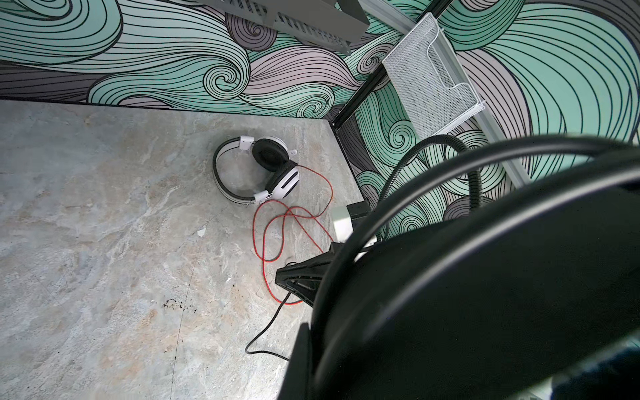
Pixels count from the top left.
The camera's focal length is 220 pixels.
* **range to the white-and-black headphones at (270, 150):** 58 cm
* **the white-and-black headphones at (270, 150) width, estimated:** 21 cm
